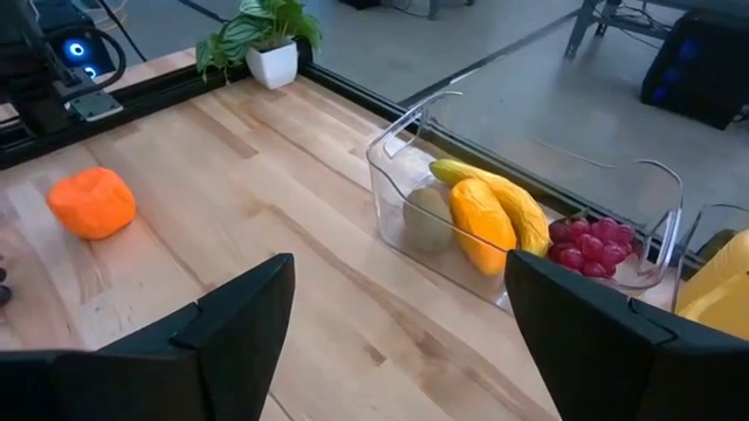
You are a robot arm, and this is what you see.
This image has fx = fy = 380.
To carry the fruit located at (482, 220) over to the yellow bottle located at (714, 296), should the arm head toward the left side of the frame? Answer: no
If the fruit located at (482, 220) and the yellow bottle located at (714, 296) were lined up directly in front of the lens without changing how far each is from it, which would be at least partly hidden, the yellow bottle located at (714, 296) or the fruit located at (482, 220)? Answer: the fruit
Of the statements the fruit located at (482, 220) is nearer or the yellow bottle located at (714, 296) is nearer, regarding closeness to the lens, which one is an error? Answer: the fruit is nearer
